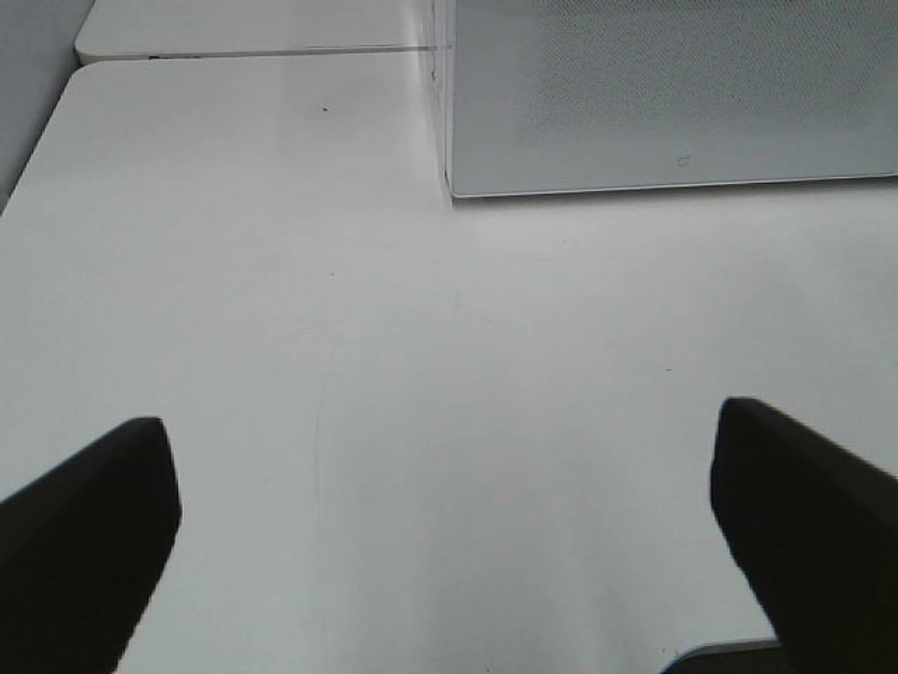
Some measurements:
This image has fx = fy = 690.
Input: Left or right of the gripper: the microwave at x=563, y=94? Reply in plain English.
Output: The side of the gripper that the microwave at x=563, y=94 is on is the right.
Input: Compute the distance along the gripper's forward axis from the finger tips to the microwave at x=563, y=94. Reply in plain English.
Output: Depth-wise, along the approach, the microwave at x=563, y=94 lies in front of the fingers by 15.2 in.
